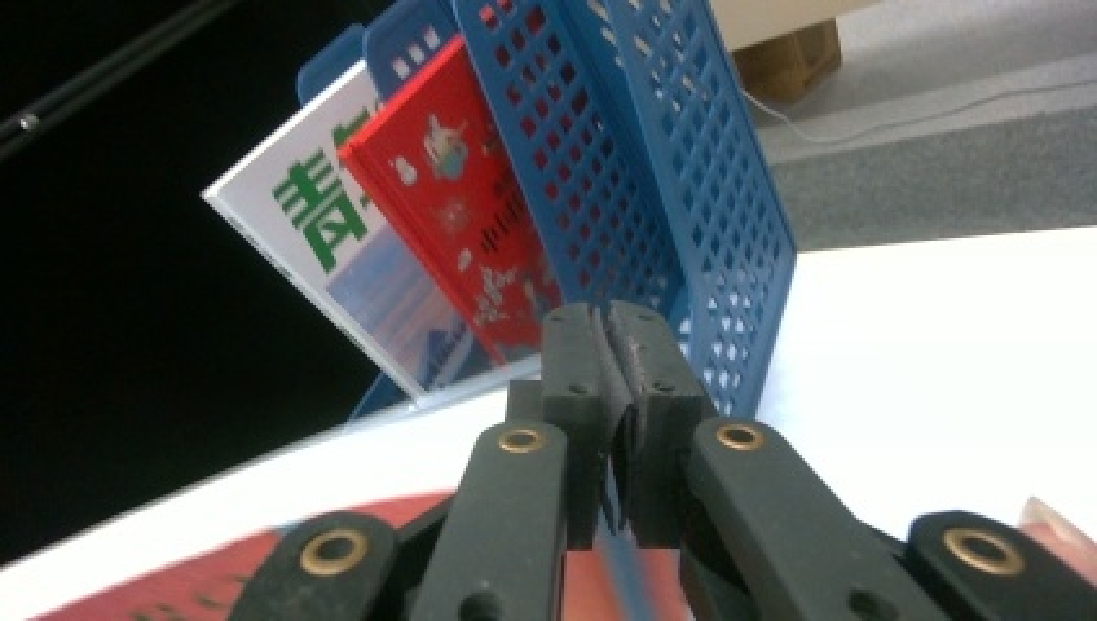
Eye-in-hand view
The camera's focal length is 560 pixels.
Q1. From end to end, how long is the book near (425, 159)?
A1. 16.0 centimetres.

Q2. Could you estimate how far the book near (425, 159) is from the camera?
A2. 28.2 centimetres.

